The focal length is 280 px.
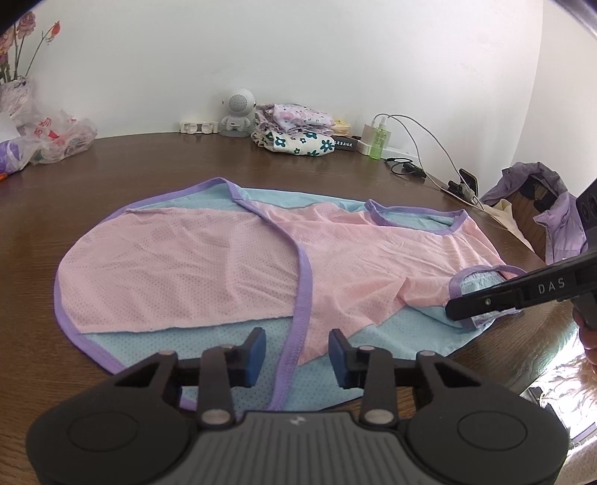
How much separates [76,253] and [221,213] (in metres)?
0.158

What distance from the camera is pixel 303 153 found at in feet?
1.835

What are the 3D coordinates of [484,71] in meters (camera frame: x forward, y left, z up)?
(0.705, -0.745, 0.799)

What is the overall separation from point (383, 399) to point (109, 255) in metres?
0.235

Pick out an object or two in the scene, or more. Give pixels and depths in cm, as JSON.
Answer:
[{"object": "brown wooden tabletop", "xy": [149, 164], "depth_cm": 40.4}]

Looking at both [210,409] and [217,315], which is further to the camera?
[217,315]

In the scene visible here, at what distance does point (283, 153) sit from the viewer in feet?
1.832

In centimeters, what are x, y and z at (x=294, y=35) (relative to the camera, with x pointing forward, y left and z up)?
(55.4, 1.2, 64.1)

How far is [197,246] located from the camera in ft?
0.776

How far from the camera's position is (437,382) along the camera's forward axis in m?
0.072

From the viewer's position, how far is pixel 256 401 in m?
0.139

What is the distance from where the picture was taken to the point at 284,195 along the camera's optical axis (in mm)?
356

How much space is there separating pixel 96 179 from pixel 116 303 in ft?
0.982

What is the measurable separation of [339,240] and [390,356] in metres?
0.203

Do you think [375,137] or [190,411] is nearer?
[190,411]

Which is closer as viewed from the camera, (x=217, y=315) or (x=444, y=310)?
(x=217, y=315)

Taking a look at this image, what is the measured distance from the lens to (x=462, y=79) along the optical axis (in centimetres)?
72.3

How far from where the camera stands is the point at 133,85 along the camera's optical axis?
1.693ft
